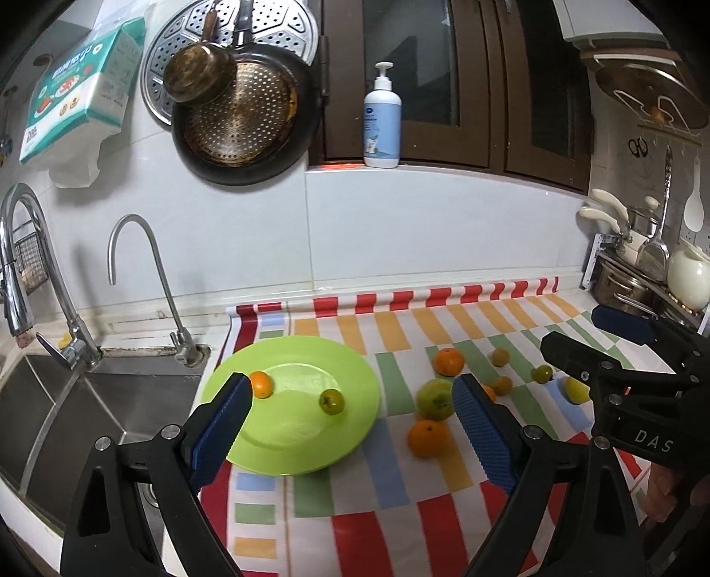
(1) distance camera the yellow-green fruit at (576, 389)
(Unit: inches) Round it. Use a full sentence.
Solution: The camera sees the yellow-green fruit at (576, 389) at a depth of 10 inches.
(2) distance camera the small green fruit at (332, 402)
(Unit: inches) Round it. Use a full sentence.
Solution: The camera sees the small green fruit at (332, 402) at a depth of 11 inches.
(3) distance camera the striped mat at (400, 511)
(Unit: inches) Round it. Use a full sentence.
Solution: The camera sees the striped mat at (400, 511) at a depth of 8 inches.
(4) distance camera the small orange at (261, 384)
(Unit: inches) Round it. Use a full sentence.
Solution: The camera sees the small orange at (261, 384) at a depth of 12 inches.
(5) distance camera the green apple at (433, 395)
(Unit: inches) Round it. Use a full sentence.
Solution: The camera sees the green apple at (433, 395) at a depth of 11 inches.
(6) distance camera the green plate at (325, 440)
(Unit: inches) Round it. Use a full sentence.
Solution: The camera sees the green plate at (325, 440) at a depth of 10 inches.
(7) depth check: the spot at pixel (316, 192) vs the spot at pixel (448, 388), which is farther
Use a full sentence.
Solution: Of the two, the spot at pixel (316, 192) and the spot at pixel (448, 388), the farther is the spot at pixel (316, 192).
